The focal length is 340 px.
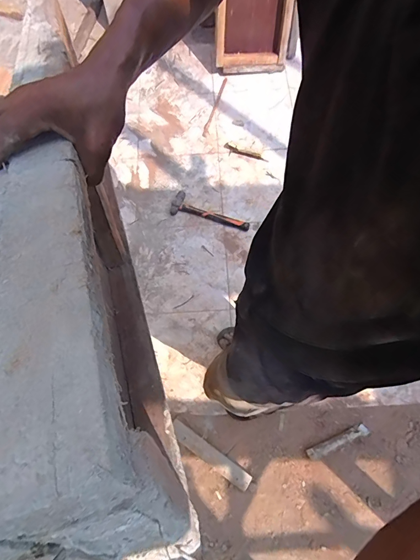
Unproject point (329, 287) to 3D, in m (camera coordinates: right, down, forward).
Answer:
(0.117, 0.008, 0.333)

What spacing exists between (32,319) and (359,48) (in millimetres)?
240

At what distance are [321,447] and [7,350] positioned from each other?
126.6 centimetres

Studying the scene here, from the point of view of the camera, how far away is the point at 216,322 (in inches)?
54.57

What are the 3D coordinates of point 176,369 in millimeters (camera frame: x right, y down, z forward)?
(-132, 347, 1334)

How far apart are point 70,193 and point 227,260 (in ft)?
4.09

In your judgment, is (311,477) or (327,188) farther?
(311,477)

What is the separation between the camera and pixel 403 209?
0.638ft

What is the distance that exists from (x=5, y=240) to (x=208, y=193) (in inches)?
57.04

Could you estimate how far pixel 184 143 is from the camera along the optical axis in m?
1.73

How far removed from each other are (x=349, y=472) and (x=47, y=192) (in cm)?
135.0

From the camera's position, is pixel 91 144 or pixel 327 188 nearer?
pixel 327 188

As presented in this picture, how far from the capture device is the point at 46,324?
0.588ft

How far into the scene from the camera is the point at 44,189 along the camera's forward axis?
263mm

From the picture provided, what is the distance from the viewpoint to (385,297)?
0.779 ft

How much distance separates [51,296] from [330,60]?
231mm

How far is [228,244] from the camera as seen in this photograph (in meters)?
1.52

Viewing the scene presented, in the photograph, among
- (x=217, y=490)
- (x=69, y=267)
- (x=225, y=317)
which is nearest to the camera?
(x=69, y=267)

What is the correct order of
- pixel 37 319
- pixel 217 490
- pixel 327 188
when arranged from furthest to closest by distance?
1. pixel 217 490
2. pixel 327 188
3. pixel 37 319

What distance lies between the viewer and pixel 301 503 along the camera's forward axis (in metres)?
1.17

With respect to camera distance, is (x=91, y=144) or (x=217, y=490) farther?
(x=217, y=490)

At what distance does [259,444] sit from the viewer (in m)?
1.23

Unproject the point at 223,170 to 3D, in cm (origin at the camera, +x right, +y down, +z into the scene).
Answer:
(6.5, -52.9, 165.4)
